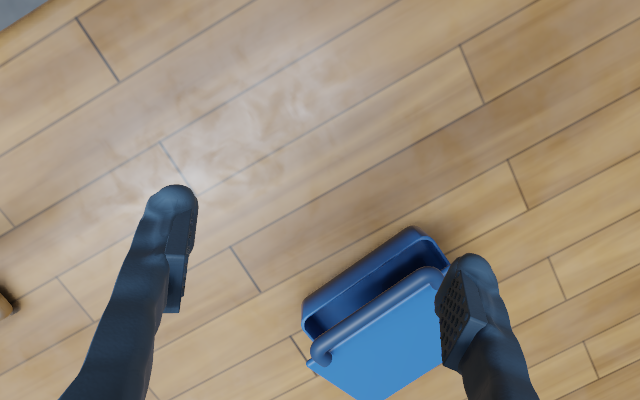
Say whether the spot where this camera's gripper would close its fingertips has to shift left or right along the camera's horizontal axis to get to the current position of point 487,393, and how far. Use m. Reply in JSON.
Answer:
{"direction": "right", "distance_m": 0.041}

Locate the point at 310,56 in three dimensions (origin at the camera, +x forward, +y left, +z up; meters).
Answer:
(0.297, 0.009, 0.129)

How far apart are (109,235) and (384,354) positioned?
0.284m

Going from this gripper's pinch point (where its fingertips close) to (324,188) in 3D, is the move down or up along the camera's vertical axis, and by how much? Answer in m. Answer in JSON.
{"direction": "up", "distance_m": 0.031}

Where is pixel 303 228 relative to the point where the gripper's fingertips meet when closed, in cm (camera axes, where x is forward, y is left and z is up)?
(19.8, 1.8, -0.9)

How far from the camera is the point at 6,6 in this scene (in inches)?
39.98

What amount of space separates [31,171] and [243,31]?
237mm

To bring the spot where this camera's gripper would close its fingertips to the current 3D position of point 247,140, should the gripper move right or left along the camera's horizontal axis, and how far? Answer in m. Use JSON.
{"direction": "left", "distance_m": 0.070}

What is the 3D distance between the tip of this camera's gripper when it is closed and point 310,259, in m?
0.211

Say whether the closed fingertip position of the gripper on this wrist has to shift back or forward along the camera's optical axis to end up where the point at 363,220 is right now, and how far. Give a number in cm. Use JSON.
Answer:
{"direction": "forward", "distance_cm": 19.9}

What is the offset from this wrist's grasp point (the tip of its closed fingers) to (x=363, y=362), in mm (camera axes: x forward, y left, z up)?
(147, -36, -119)

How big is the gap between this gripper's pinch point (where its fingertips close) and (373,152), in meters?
0.202

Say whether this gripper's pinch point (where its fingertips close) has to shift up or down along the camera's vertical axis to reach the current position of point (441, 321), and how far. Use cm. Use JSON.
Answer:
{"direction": "down", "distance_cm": 2.6}

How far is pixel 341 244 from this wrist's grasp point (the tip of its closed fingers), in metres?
0.207

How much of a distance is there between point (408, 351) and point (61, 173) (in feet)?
1.177

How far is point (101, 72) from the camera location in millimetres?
291

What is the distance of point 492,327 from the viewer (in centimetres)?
9.8

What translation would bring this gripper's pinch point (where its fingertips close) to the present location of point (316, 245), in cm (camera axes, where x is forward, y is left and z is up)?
(20.3, 0.5, -2.7)

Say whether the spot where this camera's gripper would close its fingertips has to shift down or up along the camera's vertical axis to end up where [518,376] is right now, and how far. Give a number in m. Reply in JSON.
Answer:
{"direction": "down", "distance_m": 0.026}

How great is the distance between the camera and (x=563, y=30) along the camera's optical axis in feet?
0.991
